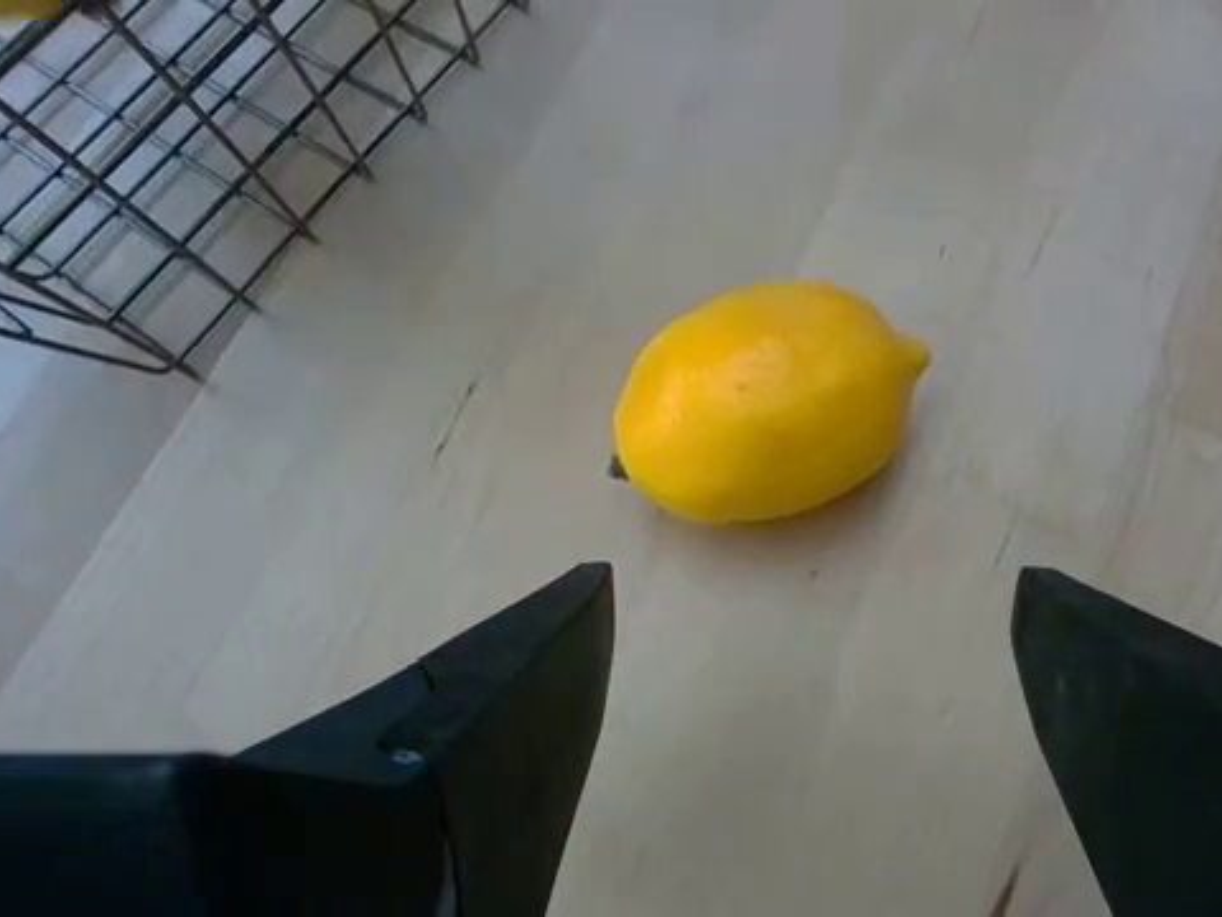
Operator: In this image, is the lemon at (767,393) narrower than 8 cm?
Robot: Yes.
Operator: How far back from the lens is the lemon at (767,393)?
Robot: Around 6.7 in.
